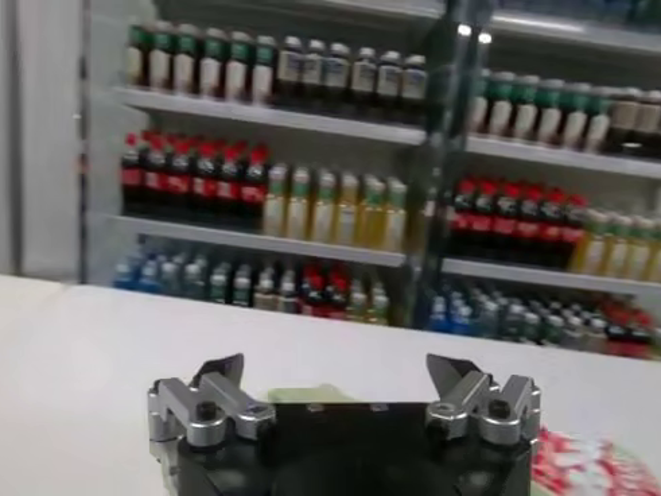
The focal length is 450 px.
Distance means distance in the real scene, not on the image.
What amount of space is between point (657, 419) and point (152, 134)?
1.368 metres

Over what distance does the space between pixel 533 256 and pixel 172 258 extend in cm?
114.5

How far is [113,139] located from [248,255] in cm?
56.5

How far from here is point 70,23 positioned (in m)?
1.706

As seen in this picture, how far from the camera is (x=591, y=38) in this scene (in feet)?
4.256

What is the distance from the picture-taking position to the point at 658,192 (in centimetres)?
170.2

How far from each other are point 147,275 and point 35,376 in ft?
3.164

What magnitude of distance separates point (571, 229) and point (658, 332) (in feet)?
1.494

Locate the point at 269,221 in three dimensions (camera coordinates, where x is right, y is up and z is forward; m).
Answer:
(-0.182, 0.077, 1.318)

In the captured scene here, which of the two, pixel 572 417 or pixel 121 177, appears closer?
pixel 572 417

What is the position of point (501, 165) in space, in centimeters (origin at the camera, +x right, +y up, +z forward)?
(60.3, 29.2, 160.1)

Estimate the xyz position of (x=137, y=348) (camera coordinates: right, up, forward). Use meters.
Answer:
(-0.212, -0.110, 0.476)

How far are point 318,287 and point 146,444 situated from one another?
103.1 centimetres

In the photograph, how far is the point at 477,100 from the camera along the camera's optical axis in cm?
128.5

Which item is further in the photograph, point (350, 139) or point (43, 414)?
point (350, 139)

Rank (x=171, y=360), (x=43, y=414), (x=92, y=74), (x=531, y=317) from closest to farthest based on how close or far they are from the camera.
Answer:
(x=43, y=414)
(x=171, y=360)
(x=92, y=74)
(x=531, y=317)

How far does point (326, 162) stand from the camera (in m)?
1.577

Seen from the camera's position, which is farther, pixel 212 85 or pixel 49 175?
pixel 49 175

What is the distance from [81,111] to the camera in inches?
43.83

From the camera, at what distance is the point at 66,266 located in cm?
195.1

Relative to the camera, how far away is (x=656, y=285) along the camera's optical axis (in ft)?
4.577

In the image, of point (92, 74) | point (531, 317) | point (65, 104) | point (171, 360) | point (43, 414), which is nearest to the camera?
point (43, 414)

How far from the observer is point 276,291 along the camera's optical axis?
1.374 m
